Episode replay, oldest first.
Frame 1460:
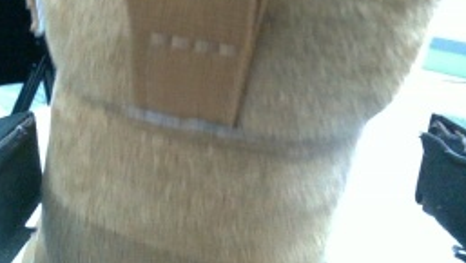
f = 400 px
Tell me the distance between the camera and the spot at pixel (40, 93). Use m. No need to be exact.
Approximately 1.3 m.
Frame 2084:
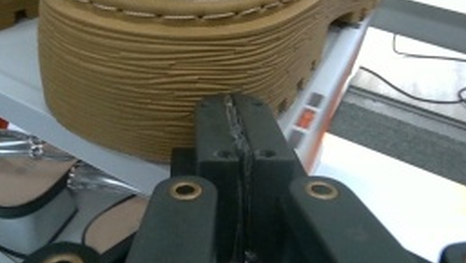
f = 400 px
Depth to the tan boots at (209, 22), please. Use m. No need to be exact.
Approximately 0.1 m.
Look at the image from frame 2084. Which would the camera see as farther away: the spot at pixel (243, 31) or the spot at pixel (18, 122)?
The spot at pixel (18, 122).
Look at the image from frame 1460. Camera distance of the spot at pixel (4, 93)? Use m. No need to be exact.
Approximately 1.3 m.
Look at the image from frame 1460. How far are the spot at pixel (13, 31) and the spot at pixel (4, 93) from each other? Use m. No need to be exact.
Approximately 0.2 m.
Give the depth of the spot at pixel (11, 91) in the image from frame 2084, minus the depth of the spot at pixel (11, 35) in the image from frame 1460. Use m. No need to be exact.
-1.1 m.
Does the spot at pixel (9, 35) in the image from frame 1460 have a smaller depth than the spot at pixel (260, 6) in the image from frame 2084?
No.
